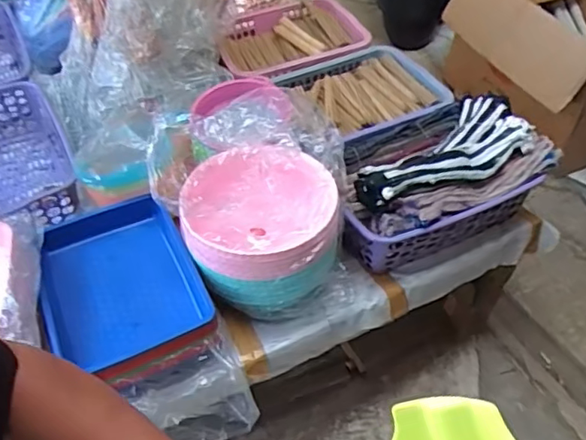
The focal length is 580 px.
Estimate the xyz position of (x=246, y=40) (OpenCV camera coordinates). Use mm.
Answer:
(-129, -503, 1619)

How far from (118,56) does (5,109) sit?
1.141ft

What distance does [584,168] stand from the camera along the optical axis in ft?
6.49

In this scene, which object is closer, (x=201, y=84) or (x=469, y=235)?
(x=469, y=235)

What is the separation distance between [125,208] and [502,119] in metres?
0.79

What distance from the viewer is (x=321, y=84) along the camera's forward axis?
1457mm

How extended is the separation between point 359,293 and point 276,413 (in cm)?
50.5

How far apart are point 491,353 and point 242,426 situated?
2.744 ft

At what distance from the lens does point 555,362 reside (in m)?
1.57

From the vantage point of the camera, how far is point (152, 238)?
1116mm

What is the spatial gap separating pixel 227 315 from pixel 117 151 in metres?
0.37

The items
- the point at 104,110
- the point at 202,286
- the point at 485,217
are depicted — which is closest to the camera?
the point at 202,286

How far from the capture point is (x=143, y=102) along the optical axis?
4.285 feet

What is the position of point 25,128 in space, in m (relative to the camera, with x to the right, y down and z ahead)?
(-0.657, -0.223, 1.418)

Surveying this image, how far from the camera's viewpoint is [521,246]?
1.29m

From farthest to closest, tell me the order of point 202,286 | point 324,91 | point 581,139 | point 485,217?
point 581,139 > point 324,91 > point 485,217 > point 202,286

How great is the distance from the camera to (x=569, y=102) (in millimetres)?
1690

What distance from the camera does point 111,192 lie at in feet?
3.71

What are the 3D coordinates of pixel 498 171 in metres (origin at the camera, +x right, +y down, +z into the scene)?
(0.412, -0.096, 1.160)

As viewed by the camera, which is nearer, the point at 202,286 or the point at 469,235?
the point at 202,286

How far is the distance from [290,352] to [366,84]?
0.73 m

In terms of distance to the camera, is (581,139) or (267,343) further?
(581,139)

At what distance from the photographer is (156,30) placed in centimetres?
128.7
